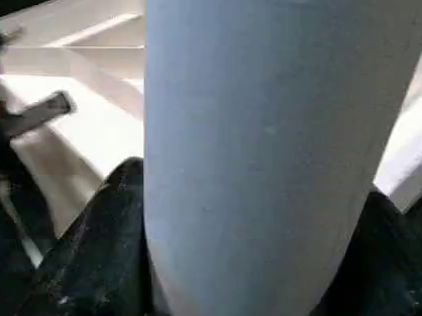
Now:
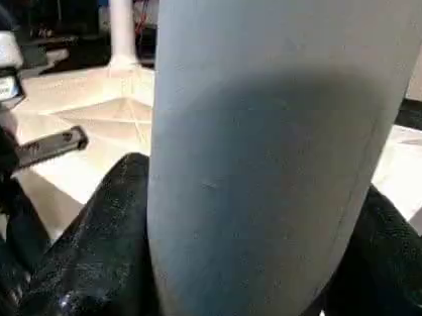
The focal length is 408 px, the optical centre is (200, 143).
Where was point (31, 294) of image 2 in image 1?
on the gripper
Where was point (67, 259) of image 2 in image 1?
on the gripper
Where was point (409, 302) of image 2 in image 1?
on the gripper
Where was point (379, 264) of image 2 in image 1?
on the gripper
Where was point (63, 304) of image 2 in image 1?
on the gripper
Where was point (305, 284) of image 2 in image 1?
on the gripper
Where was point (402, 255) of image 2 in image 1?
on the gripper
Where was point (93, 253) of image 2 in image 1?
on the gripper
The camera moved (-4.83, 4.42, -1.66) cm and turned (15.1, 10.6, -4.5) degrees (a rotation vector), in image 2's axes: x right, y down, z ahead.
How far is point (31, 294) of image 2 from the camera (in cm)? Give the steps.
Same point in image 1: it moves with the camera, so can't triangulate
Depth by eye ≈ 5.7 cm
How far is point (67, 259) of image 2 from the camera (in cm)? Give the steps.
Same point in image 1: it moves with the camera, so can't triangulate
Depth by eye ≈ 6.0 cm
